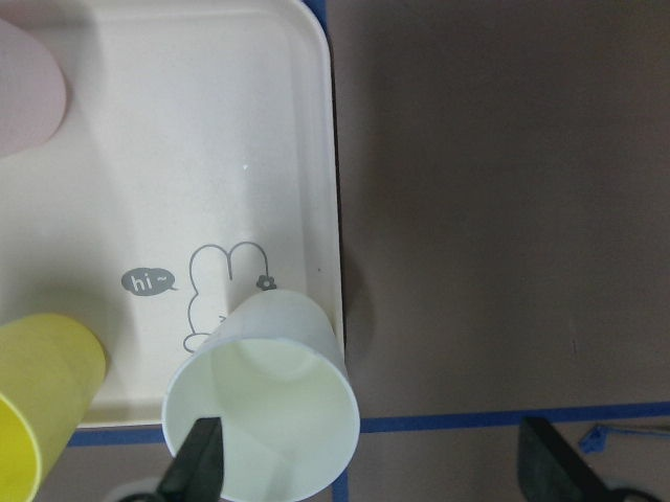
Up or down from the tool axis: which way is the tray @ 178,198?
up
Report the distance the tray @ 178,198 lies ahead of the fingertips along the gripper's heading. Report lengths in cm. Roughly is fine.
~10 cm
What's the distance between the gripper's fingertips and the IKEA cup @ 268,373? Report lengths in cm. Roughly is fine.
~13 cm
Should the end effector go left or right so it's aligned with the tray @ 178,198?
left
